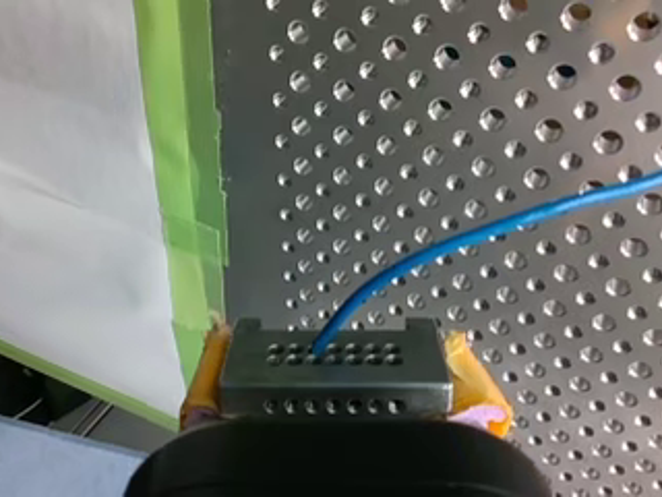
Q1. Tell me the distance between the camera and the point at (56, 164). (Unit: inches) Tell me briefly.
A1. It's roughly 14.8 inches from the lens.

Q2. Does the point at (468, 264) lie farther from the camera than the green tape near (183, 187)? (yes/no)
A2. No

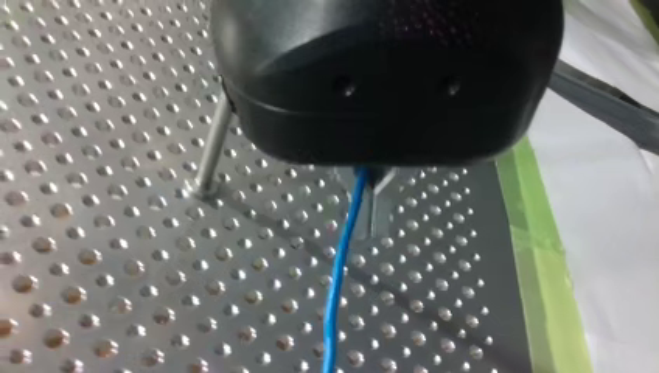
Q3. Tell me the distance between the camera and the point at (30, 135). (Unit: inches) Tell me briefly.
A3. It's roughly 9.7 inches from the lens.

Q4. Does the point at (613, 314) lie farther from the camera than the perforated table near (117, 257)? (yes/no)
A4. Yes

